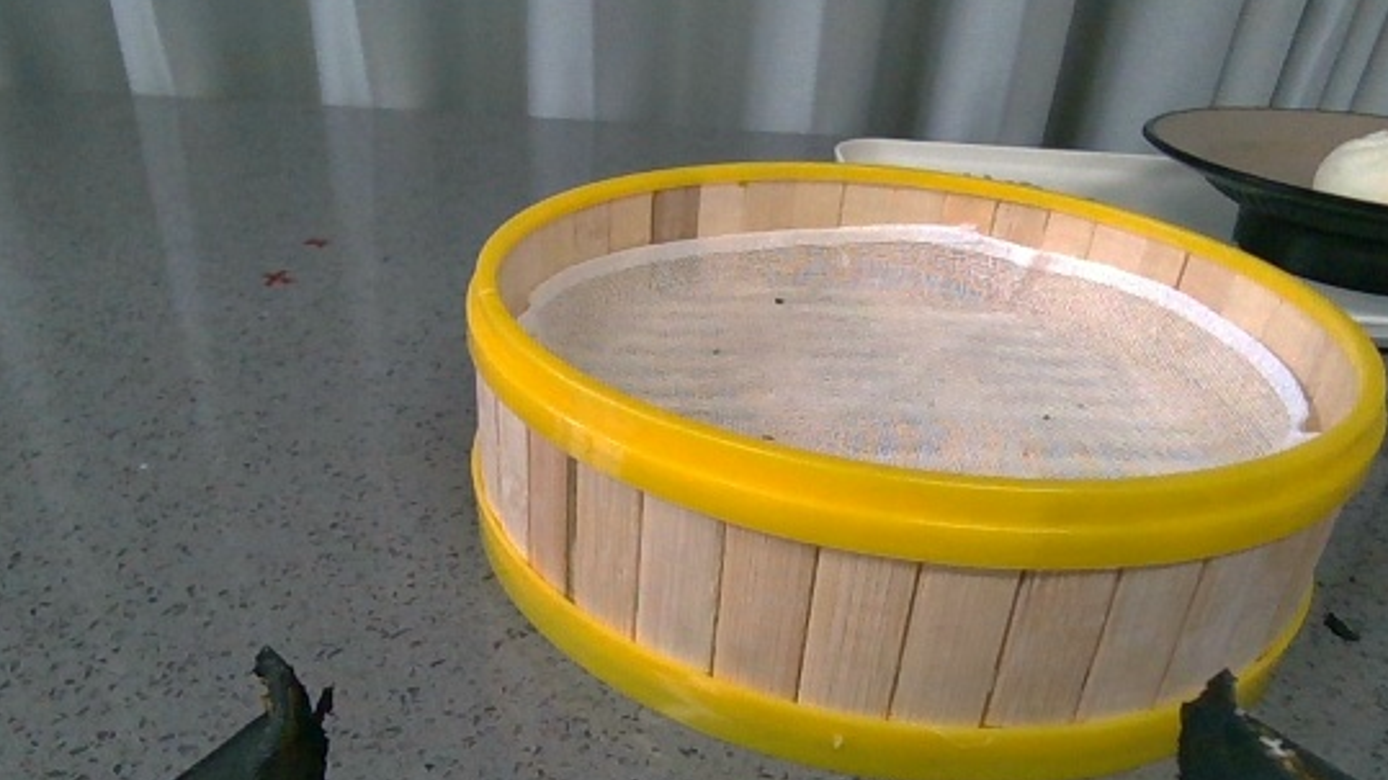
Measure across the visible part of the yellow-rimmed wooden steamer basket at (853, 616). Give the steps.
Physical size ≈ 17.6 cm
Opposite edges: (481, 417), (1328, 533)
Size in the image = sqrt((1328 - 481)^2 + (533 - 417)^2) = 855 px
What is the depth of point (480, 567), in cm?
25.7
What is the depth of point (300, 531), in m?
0.266
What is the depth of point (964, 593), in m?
0.178
